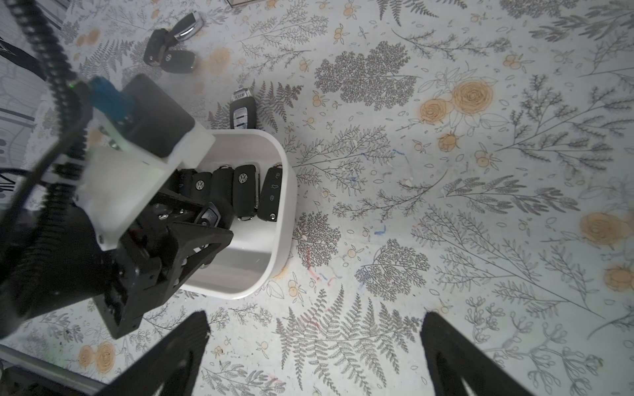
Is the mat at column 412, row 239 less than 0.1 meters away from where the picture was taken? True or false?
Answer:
false
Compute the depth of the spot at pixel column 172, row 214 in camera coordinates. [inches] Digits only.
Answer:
8.1
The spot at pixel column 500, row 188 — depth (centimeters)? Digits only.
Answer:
22.3
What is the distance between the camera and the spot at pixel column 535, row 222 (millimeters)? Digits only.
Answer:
211
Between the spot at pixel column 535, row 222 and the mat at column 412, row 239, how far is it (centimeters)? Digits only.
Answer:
11.0
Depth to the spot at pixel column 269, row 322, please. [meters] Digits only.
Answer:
0.263
